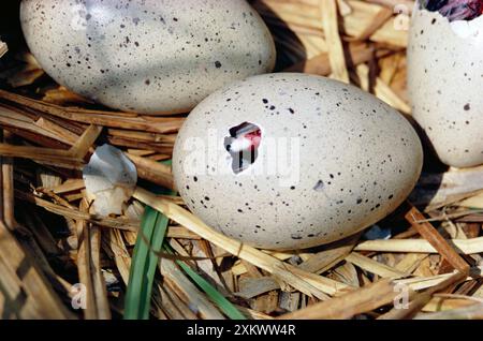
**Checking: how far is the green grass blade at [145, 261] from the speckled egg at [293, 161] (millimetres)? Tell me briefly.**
The distance from the green grass blade at [145, 261] to the speckled egg at [293, 161] is 37mm.

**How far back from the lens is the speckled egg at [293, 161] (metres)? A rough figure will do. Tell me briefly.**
Looking through the camera, the speckled egg at [293, 161] is about 0.19m away.

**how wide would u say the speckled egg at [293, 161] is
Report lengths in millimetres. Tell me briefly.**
From the image, the width of the speckled egg at [293, 161] is estimated at 35mm.

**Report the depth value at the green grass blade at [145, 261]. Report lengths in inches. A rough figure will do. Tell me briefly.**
The green grass blade at [145, 261] sits 8in from the camera.

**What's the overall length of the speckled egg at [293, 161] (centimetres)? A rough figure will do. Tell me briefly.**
The longest measurement of the speckled egg at [293, 161] is around 5cm.

